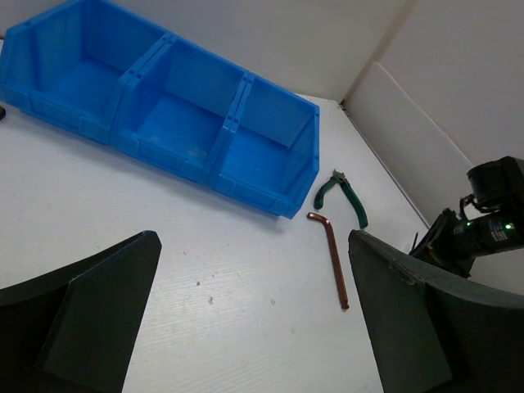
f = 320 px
the brown L-shaped hex key at (339,277) fingertip range: 40.8 centimeters
